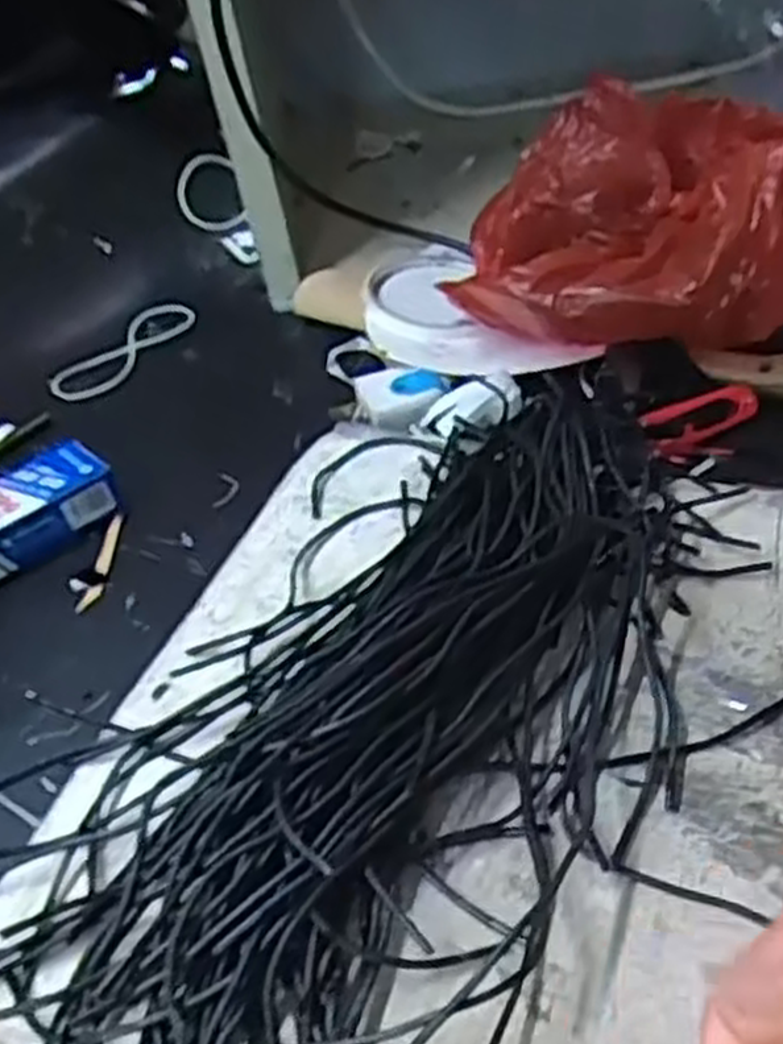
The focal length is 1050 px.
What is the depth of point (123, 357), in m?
0.61
